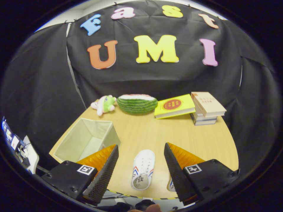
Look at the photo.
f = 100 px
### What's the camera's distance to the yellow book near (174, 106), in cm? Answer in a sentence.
In camera coordinates, the yellow book near (174, 106) has a depth of 60.6 cm.

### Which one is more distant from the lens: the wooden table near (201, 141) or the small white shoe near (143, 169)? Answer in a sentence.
Of the wooden table near (201, 141) and the small white shoe near (143, 169), the one sitting further away is the wooden table.

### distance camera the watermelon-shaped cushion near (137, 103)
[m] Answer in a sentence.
From the viewpoint of this photo, the watermelon-shaped cushion near (137, 103) is 0.636 m away.

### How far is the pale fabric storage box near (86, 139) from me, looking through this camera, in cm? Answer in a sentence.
From where the picture was taken, the pale fabric storage box near (86, 139) is about 46.1 cm away.

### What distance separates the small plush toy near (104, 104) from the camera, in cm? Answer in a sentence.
From the lens, the small plush toy near (104, 104) is about 71.3 cm away.

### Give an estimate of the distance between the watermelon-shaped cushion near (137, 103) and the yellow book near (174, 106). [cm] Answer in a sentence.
The watermelon-shaped cushion near (137, 103) and the yellow book near (174, 106) sit about 24.2 cm from each other.

